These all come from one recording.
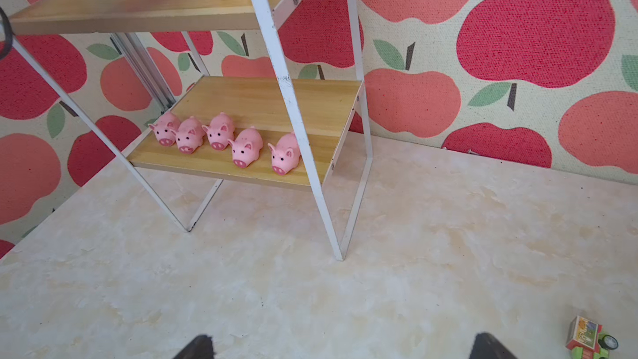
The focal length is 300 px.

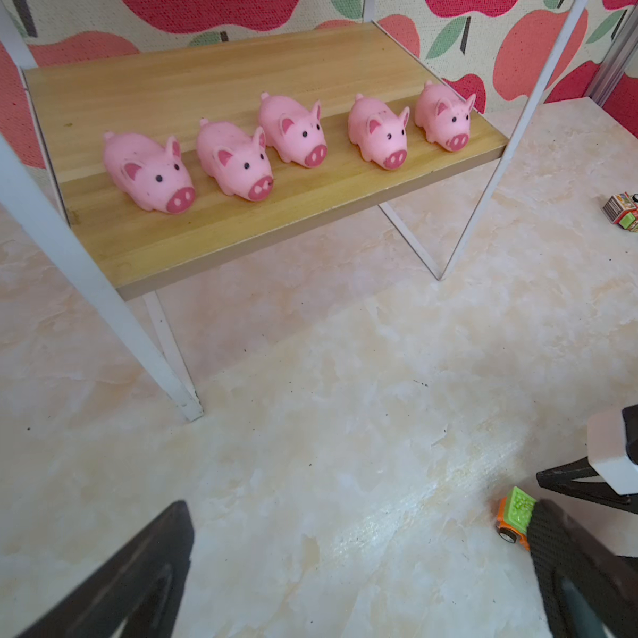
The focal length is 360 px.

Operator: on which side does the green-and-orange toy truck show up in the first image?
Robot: right
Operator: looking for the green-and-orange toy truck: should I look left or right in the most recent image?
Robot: right
